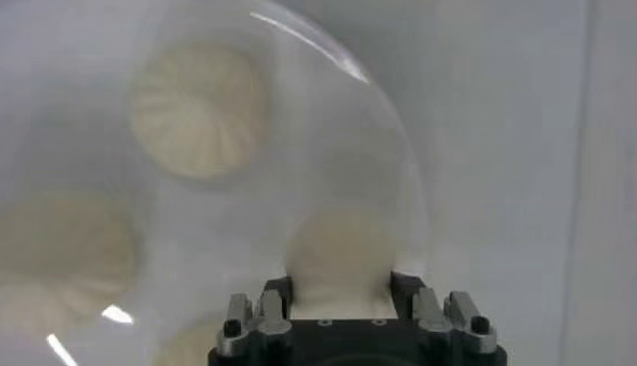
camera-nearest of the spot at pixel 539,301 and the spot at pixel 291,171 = the spot at pixel 291,171
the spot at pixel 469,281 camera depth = 29 centimeters
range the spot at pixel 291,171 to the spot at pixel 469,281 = 16 centimeters
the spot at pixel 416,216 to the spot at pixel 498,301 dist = 11 centimeters
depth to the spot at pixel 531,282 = 30 centimeters
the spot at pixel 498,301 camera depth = 30 centimeters
